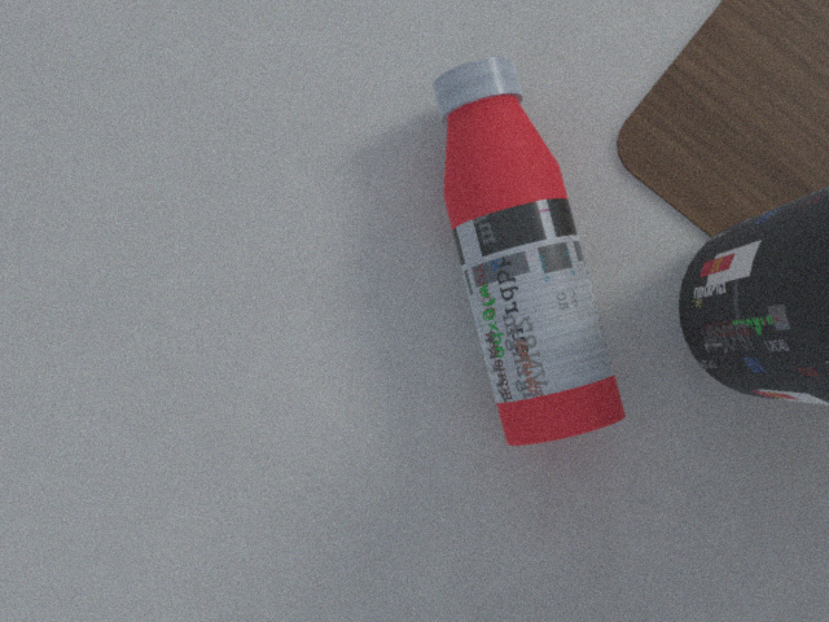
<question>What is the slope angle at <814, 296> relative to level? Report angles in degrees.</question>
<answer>90</answer>
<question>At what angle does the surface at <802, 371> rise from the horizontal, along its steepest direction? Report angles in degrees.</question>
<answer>90</answer>
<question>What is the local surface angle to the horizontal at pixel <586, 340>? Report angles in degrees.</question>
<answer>33</answer>
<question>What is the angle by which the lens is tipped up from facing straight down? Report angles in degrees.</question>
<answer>3</answer>
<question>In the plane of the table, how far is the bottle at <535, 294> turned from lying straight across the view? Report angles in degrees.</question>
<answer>76</answer>
